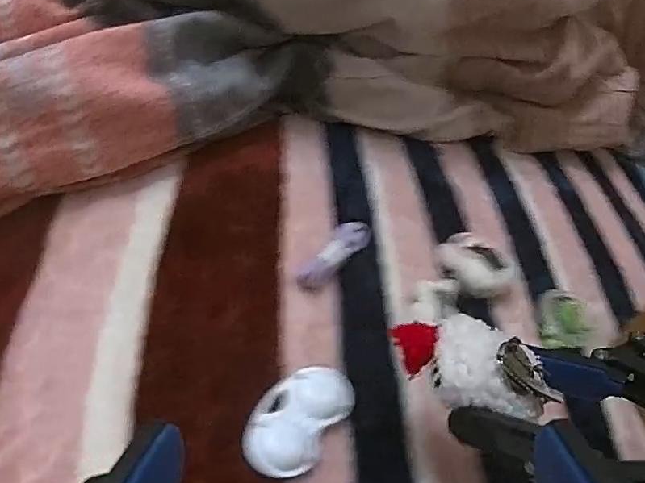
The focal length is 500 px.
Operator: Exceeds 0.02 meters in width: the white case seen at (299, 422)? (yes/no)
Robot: Yes
